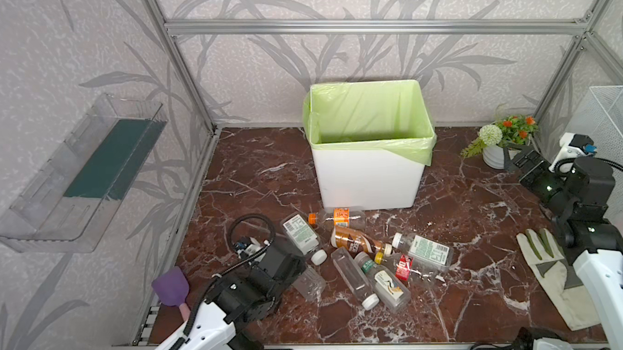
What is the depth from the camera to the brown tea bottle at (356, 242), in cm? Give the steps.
True size ≈ 13.5 cm
Edge pixels: (332, 233), (379, 250)
Size in pixels = √((379 − 332)² + (250 − 233)²) = 50 px
Focal length ≈ 340 px
Distance from the camera = focal length × true size / size in pixels = 340 × 13.5 / 50 = 91.8 cm
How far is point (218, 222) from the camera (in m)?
0.99
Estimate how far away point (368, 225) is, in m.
0.98
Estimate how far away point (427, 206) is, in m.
1.03
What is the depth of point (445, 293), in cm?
86.3
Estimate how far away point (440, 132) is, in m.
1.24
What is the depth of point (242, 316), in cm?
54.4
